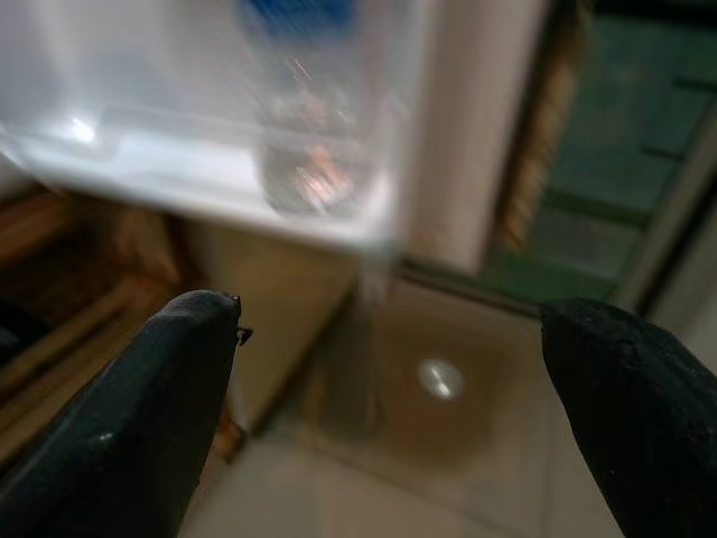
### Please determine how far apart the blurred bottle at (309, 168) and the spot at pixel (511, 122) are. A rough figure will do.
118 mm

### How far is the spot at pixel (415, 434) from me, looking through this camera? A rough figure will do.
921 mm

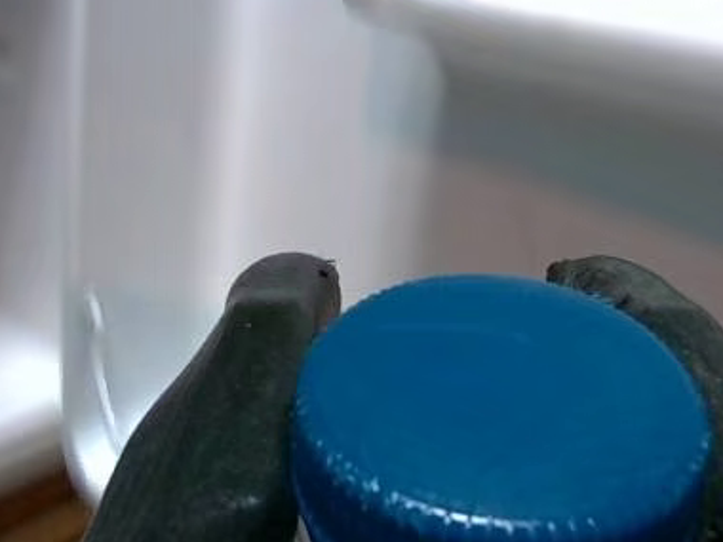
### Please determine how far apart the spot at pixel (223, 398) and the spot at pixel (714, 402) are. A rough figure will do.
41 mm

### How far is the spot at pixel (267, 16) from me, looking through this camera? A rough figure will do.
330 mm

